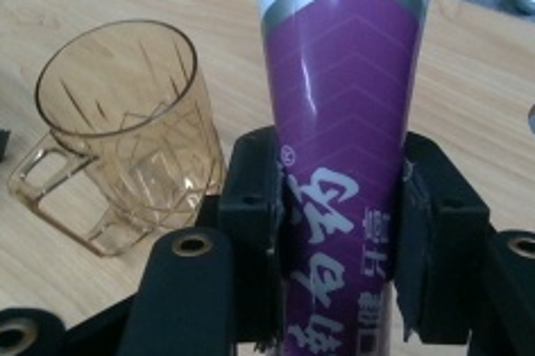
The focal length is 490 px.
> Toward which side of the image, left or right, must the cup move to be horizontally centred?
right
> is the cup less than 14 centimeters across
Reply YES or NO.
YES
